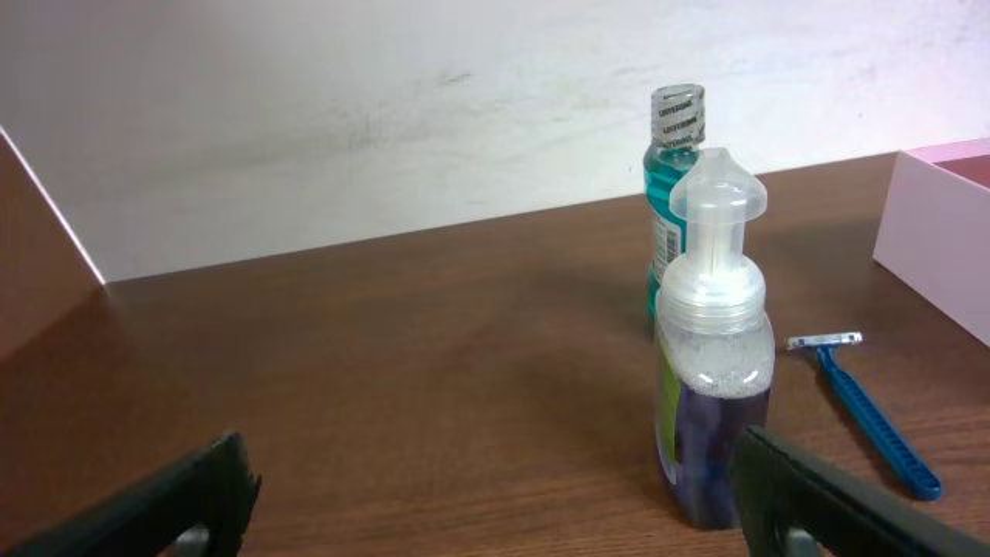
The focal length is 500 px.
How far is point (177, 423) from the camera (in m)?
0.380
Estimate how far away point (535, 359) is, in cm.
37.0
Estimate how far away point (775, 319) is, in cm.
36.2
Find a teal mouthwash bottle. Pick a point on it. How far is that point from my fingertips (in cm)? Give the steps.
Where the fingertips would meet: at (491, 457), depth: about 9.5 cm
Teal mouthwash bottle: at (678, 99), depth: about 31.0 cm
Ahead = object depth - fingertip depth = 31.0 - 9.5 = 21.5 cm
Right of the fingertips: about 11.4 cm
Down from the fingertips: about -14.5 cm
Total distance = sqrt(ahead^2 + right^2 + down^2) = sqrt(21.5^2 + 11.4^2 + (-14.5)^2) = 28.3 cm
